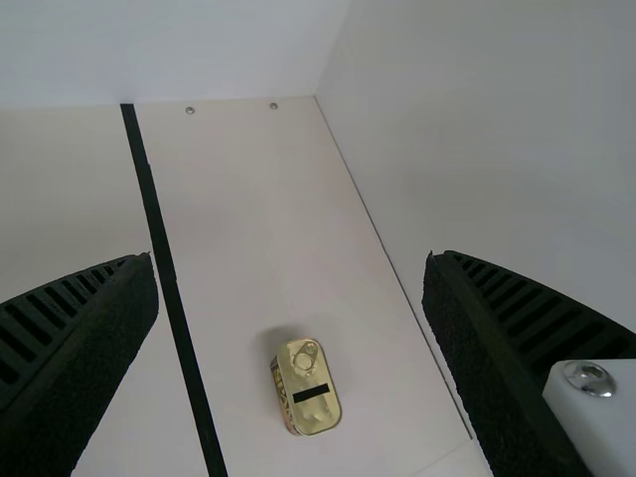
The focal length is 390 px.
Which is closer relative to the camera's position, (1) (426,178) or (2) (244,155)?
(1) (426,178)

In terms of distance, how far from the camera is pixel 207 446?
1.361ft

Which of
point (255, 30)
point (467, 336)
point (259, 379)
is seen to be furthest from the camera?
point (255, 30)

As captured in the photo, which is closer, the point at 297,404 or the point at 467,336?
the point at 467,336

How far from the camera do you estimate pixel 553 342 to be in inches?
2.87

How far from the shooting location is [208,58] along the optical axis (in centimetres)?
56.7

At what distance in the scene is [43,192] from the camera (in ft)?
1.589

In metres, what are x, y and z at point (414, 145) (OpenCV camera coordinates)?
(0.126, -0.122, 0.513)

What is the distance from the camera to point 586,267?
35.0 cm

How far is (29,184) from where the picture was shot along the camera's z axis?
19.05 inches

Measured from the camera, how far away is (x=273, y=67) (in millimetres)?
624

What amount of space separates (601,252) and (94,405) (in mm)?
390

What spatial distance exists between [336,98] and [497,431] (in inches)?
25.14

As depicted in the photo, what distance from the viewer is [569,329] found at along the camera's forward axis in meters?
0.075

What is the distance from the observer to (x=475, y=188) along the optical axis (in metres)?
0.442

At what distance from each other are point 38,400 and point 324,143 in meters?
0.634

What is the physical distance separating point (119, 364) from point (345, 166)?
592 millimetres

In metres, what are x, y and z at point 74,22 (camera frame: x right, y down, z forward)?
(-0.290, -0.255, 0.457)

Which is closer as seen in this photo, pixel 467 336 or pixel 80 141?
pixel 467 336

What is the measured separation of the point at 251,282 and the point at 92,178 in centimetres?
25.2

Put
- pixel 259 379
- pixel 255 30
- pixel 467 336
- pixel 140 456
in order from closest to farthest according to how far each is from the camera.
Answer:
1. pixel 467 336
2. pixel 140 456
3. pixel 259 379
4. pixel 255 30

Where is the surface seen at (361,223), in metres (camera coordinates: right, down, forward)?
(0.066, -0.023, 0.613)

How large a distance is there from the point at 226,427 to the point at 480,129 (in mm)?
428
